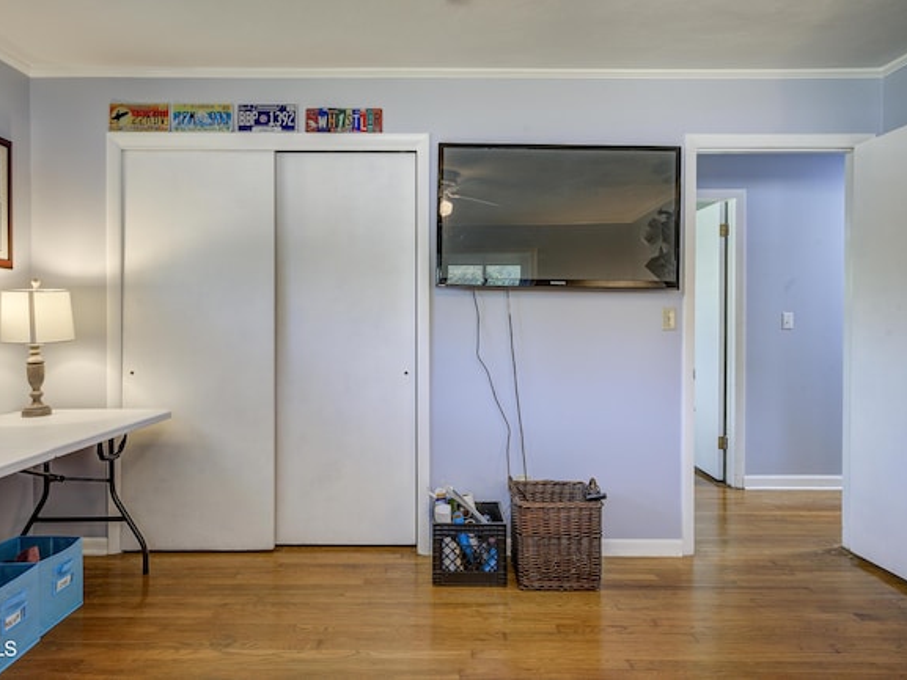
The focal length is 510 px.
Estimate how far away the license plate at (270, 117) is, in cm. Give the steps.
Edges: (237, 117), (297, 117)
Real span ≈ 29.3 cm
Apparent span = 297 - 237 = 60 px
Depth = focal length * real span / apparent span = 510 * 29.3 / 60 = 249.1 cm
